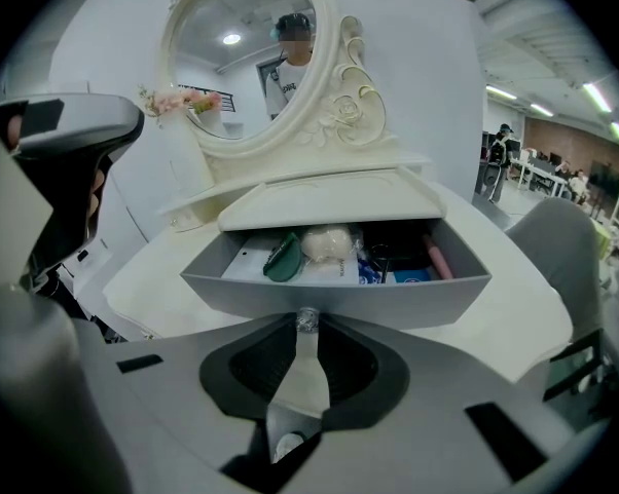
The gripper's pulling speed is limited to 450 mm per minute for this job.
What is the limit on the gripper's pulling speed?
The pulling speed is limited to 450 mm per minute.
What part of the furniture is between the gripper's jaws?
The drawer's knob
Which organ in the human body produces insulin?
The pancreas
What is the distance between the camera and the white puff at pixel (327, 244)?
144 millimetres.
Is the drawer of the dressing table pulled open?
Yes, it is.
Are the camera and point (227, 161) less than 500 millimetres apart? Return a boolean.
True
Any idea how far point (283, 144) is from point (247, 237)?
271 millimetres.
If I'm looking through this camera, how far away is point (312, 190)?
205 millimetres.
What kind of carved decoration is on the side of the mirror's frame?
A rose with scrolls
